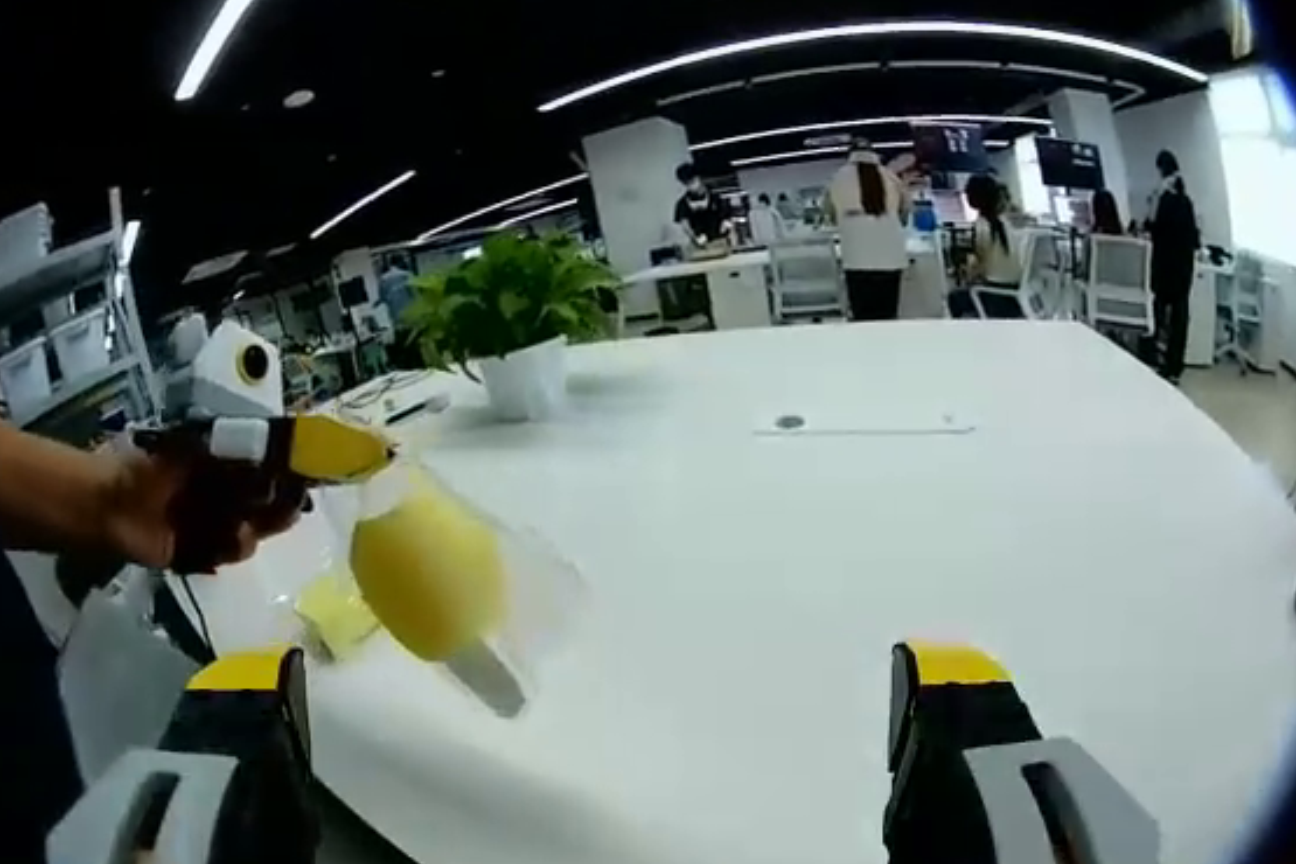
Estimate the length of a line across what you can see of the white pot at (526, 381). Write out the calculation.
Actual size ≈ 13.4 cm
Opposite edges: (489, 397), (563, 374)
Size in pixels = √((563 - 489)² + (397 - 374)²) = 77 px
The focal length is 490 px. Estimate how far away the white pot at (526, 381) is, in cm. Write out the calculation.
Distance = focal length × actual size / size in pixels = 490 × 13.4 / 77 = 85.3 cm
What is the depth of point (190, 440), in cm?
20.2
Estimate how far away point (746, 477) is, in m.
0.516
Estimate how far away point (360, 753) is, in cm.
26.0
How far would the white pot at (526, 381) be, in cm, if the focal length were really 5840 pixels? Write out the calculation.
Distance = focal length × actual size / size in pixels = 5840 × 13.4 / 77 = 1016.3 cm
